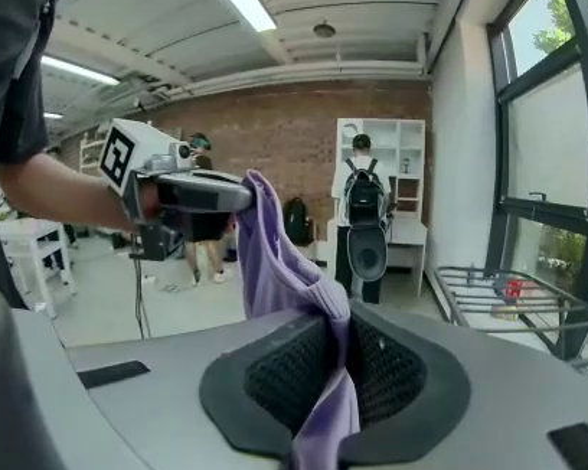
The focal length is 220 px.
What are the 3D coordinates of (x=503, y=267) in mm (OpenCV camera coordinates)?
(1558, 320, 1206)

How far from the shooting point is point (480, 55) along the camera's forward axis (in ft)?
3.104

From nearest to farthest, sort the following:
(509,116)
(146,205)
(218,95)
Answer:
(146,205) → (509,116) → (218,95)

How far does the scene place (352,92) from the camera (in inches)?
95.28

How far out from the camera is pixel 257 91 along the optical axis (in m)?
2.918

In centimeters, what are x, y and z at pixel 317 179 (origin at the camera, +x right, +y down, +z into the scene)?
(31.0, -74.4, 286.6)

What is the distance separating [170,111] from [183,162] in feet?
15.218

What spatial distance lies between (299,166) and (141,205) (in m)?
2.862

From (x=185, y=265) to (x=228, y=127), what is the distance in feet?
7.061

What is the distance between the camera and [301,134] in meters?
2.814

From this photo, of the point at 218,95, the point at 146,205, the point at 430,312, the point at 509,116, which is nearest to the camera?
the point at 146,205

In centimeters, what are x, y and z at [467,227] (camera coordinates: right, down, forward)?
(132.7, -1.9, 136.0)

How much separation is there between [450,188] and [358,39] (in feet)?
6.845

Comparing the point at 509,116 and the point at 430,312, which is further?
the point at 430,312

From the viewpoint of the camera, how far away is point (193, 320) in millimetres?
1944

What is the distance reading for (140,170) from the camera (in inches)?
8.43

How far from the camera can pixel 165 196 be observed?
0.777ft

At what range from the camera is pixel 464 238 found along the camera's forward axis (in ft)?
4.562

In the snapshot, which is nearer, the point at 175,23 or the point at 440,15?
the point at 440,15

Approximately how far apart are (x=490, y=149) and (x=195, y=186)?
6.196 ft

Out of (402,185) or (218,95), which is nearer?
(402,185)

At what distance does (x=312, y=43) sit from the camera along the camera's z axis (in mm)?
2123

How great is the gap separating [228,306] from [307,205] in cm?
162.0
